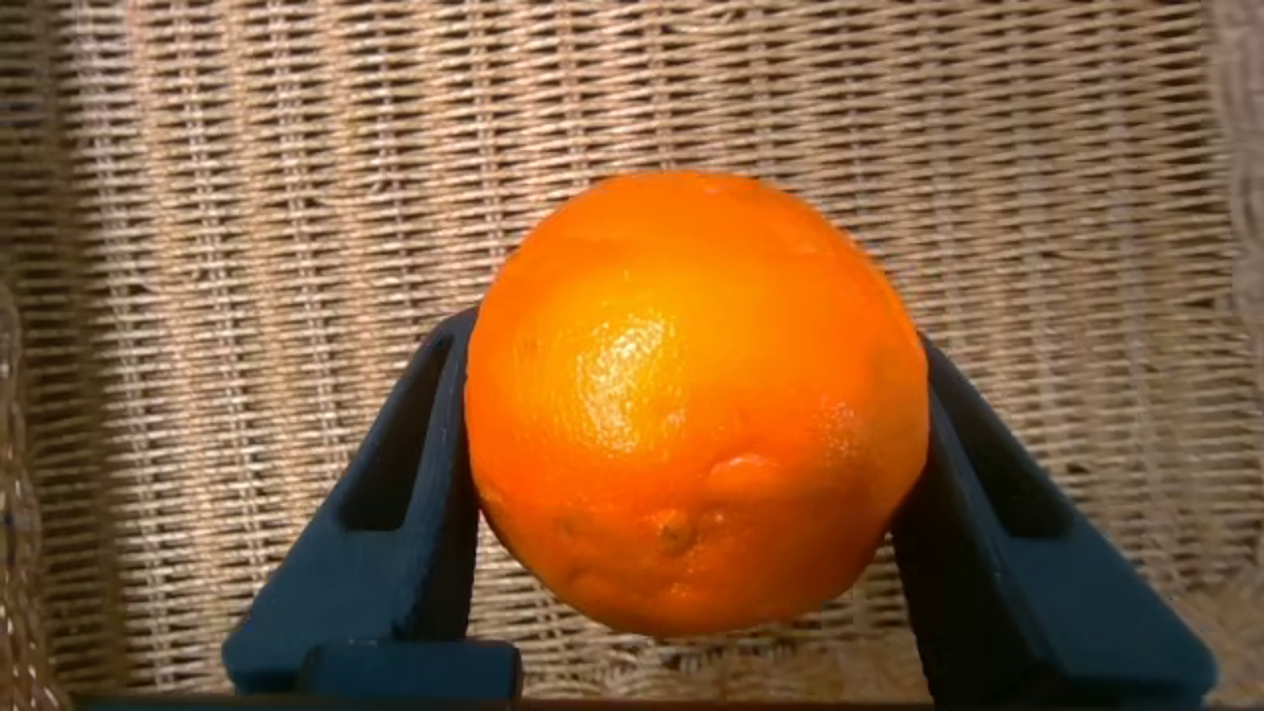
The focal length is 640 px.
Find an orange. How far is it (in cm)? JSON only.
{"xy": [700, 411], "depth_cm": 7.5}
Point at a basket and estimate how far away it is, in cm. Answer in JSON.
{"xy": [287, 164], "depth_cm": 19.9}
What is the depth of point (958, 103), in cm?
20.3
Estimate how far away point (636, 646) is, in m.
0.200
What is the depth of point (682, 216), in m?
0.088
